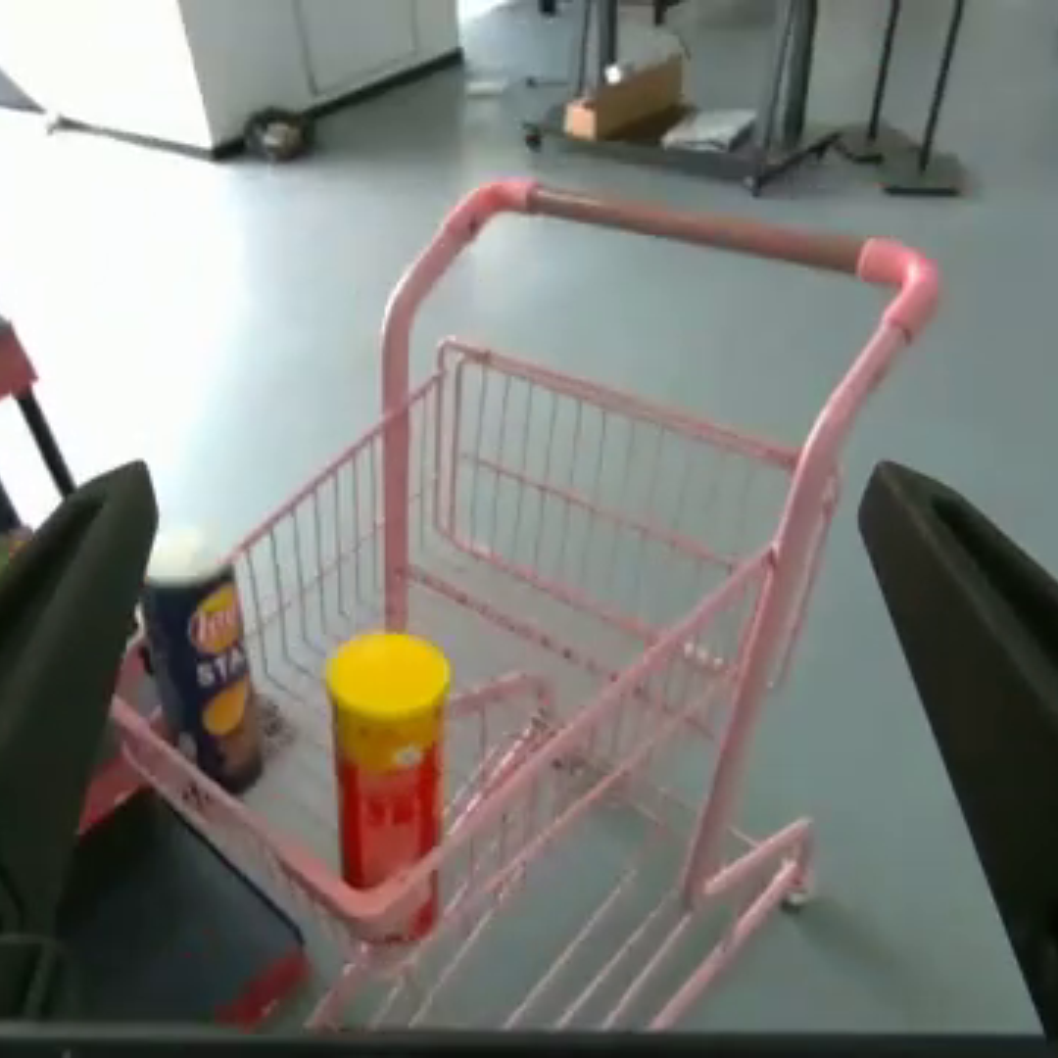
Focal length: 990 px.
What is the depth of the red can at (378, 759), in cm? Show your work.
Physical size ≈ 5.6 cm
Edges: (336, 759), (439, 759)
Size in the image = 439 − 336 = 103 px
Distance = focal length × physical size / size in the image = 990 × 5.6 / 103 = 53.8 cm
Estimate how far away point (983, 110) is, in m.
3.33
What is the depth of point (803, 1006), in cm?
116.9
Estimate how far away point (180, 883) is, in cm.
124.0
